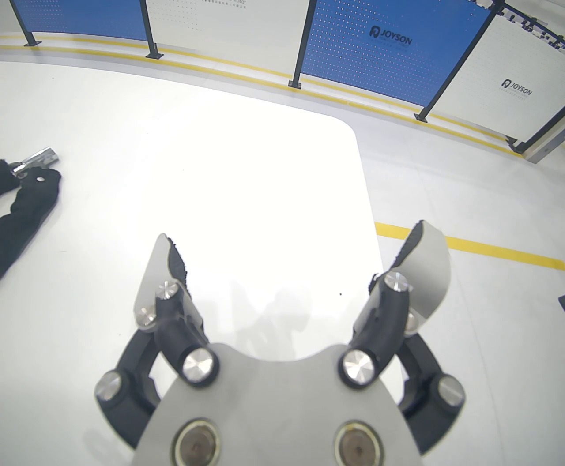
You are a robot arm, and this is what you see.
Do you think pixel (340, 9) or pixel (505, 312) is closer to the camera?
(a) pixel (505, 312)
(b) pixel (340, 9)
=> (a)
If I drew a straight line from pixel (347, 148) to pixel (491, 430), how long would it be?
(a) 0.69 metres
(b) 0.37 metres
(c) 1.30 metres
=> (c)
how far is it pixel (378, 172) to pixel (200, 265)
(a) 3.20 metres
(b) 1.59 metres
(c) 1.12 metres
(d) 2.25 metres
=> (b)
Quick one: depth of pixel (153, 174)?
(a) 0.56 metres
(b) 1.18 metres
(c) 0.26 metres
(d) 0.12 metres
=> (c)
